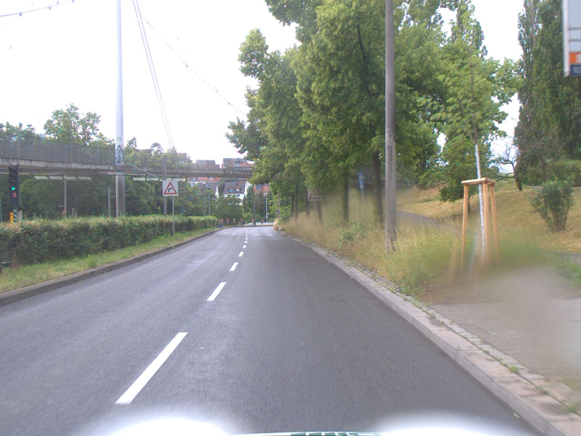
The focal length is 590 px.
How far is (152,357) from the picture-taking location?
20.8 ft

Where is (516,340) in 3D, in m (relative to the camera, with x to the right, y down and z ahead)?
(2.53, 1.31, 6.50)

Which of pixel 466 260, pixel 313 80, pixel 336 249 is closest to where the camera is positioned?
pixel 466 260

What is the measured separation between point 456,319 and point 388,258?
6.18 metres

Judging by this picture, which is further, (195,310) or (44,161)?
(44,161)

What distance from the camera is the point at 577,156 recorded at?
4679cm

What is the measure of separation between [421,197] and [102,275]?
4084 cm

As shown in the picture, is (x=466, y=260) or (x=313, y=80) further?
(x=313, y=80)

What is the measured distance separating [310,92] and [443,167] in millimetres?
15149

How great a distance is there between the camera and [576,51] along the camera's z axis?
4.84 meters

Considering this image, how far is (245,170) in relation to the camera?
53818mm

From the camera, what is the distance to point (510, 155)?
36.3 meters

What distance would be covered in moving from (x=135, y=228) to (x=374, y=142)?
15.1 meters

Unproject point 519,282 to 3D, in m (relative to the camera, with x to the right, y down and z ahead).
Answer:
(4.19, 1.12, 10.64)

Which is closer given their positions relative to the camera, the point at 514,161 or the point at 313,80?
the point at 313,80

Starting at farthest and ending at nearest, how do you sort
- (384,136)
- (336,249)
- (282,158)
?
(282,158), (336,249), (384,136)

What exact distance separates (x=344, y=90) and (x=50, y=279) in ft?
30.9

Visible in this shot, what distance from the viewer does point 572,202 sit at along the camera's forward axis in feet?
87.7

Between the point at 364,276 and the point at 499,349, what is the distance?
808 centimetres

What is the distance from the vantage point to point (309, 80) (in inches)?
771

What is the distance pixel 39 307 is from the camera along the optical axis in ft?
32.1

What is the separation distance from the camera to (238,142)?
43906 millimetres

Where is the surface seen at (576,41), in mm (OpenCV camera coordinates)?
(2398, -1410, 4842)
